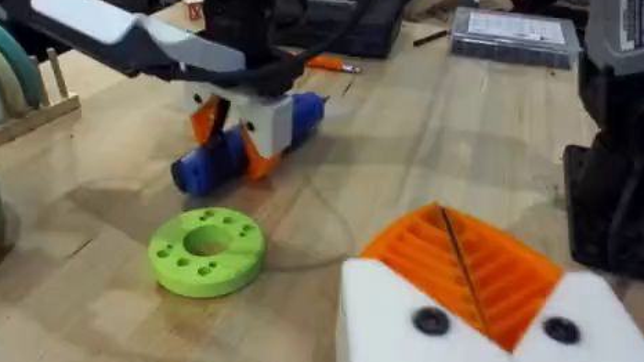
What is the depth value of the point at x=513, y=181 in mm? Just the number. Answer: 519
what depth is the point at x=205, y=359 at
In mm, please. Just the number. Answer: 326
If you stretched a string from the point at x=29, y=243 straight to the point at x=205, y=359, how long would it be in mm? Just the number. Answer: 193
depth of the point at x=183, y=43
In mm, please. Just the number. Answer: 341
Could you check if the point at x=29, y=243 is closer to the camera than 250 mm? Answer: No
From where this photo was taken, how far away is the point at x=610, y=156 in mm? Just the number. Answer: 425
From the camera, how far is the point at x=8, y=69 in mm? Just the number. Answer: 513
